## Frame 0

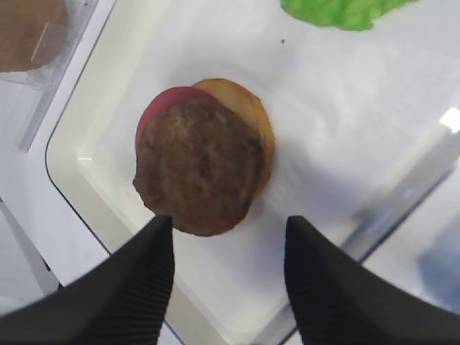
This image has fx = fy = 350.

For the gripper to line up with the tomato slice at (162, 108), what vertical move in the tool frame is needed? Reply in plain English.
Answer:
You need 1.4cm up.
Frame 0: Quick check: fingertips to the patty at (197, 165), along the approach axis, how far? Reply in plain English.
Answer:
Around 9.6cm forward.
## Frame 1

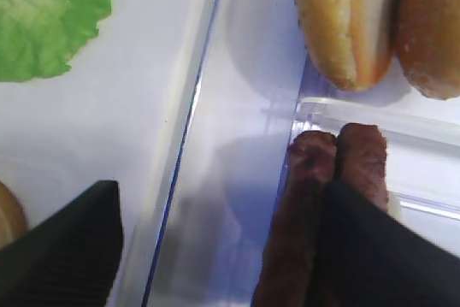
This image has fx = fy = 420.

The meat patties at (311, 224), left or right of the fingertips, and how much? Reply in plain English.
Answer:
It comes to 2.6cm right.
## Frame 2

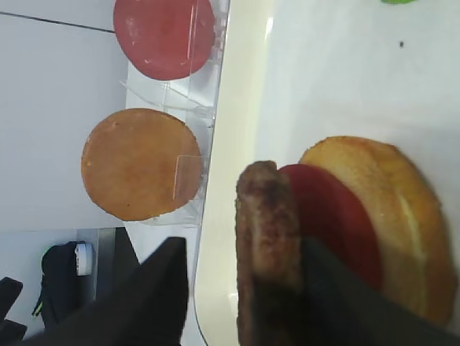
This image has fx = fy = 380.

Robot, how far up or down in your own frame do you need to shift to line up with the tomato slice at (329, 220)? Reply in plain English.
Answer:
Go 0.2cm up.
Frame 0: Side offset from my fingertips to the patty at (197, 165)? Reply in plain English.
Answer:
Something like 2.0cm left.
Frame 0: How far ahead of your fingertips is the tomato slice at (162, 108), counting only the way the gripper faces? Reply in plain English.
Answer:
Something like 13.3cm.
